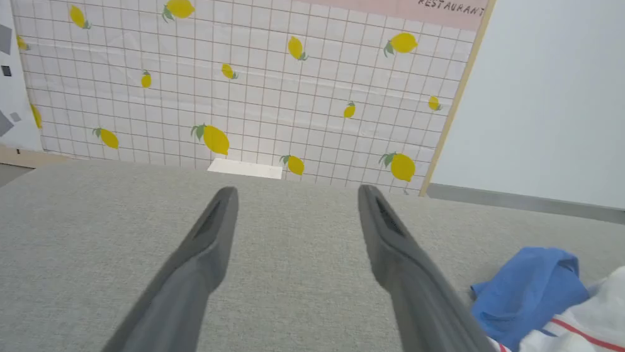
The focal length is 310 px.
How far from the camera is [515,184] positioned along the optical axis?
1281mm

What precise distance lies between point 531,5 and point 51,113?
1.545m

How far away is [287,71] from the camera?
2.810 ft

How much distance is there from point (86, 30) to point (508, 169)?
4.960 ft

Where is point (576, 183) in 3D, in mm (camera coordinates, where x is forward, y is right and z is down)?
(1292, 1070, 30)

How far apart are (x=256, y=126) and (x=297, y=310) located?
0.747 metres

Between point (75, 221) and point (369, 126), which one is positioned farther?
point (369, 126)

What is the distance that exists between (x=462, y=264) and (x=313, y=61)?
0.676 metres

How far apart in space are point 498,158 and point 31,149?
1.691m

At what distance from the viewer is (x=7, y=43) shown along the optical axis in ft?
2.554

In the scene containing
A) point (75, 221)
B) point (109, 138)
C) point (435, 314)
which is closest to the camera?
point (435, 314)

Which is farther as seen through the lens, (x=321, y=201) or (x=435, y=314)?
(x=321, y=201)

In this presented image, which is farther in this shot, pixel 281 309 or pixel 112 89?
pixel 112 89

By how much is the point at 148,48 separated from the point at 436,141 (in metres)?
0.886

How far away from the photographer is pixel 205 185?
404 millimetres

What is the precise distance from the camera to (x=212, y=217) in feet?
0.298

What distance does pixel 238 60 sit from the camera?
0.837 metres

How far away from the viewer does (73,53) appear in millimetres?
805

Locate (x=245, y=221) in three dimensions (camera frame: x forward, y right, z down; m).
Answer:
(0.341, -0.076, 0.051)

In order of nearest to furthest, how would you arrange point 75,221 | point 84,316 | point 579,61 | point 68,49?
point 84,316 → point 75,221 → point 68,49 → point 579,61

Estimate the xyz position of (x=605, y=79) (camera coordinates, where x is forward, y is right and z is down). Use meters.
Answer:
(1.097, 1.021, -0.338)

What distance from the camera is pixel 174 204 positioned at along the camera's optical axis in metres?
0.349

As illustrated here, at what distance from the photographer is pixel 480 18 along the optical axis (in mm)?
823
